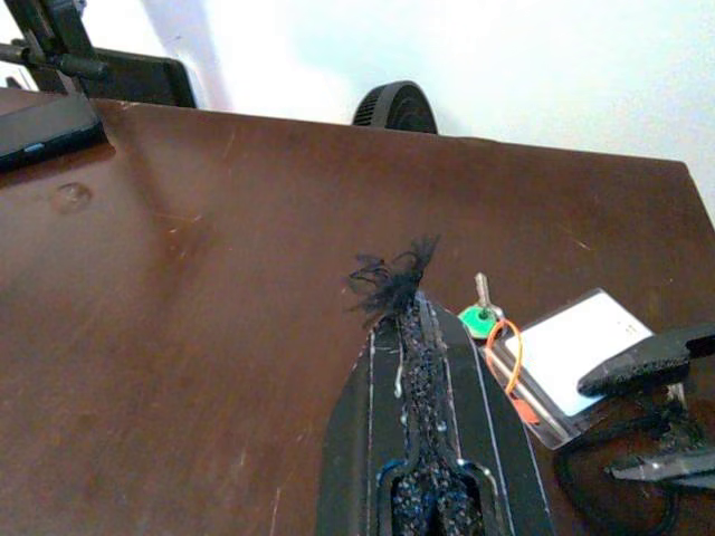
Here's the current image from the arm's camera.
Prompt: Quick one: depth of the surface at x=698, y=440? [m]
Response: 0.203 m

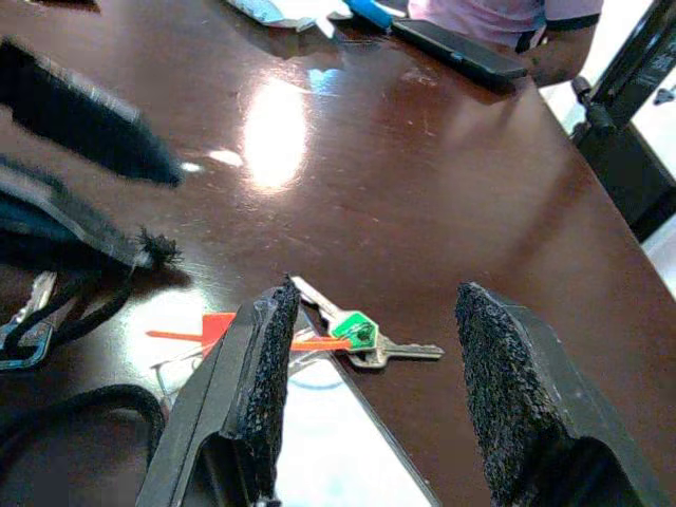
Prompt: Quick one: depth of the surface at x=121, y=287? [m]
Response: 0.163 m

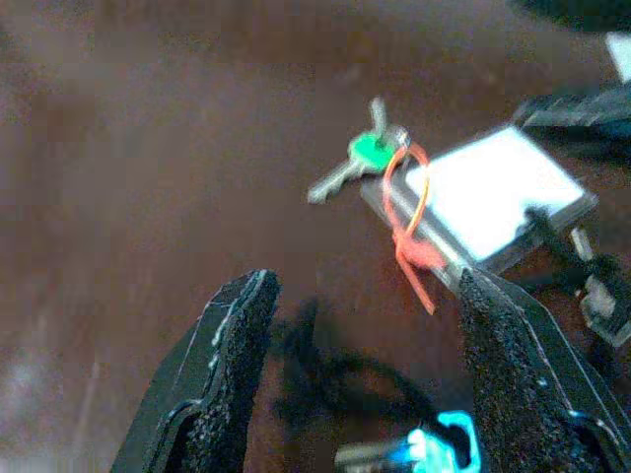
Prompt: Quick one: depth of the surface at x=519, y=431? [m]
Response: 0.073 m

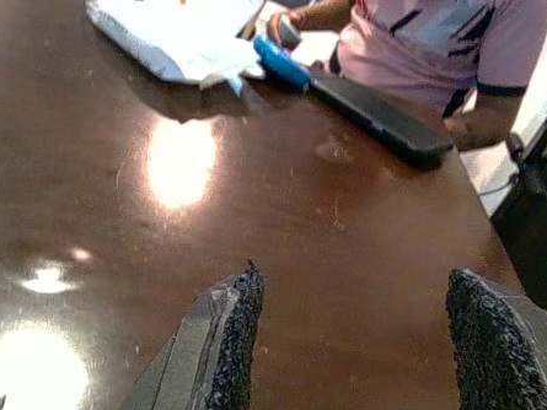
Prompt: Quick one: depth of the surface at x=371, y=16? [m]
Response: 0.901 m

